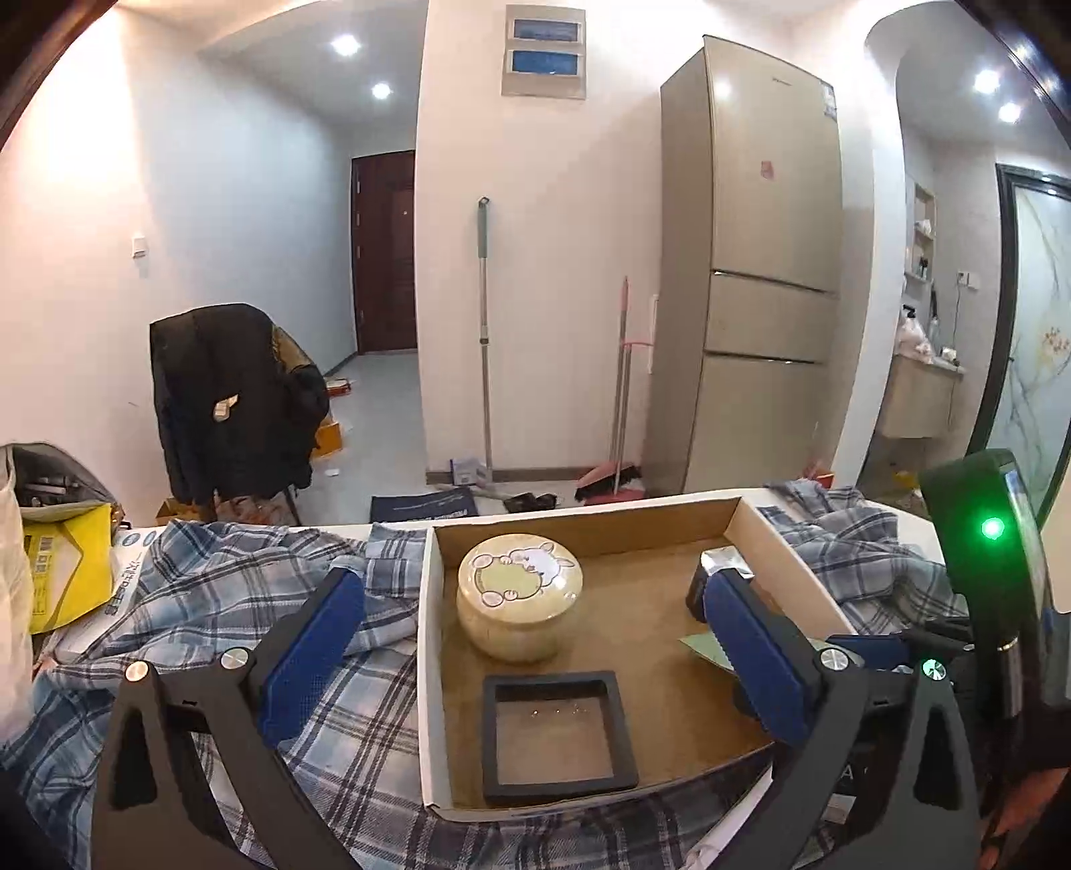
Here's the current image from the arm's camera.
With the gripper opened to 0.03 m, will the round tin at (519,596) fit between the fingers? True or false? False
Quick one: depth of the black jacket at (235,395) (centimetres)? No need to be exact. Roughly 103 cm
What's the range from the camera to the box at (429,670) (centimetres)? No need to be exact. Roughly 17 cm
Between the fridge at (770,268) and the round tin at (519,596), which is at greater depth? The fridge
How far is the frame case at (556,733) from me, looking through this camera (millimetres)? Roughly 175 mm
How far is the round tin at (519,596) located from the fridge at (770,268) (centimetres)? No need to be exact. Roughly 125 cm
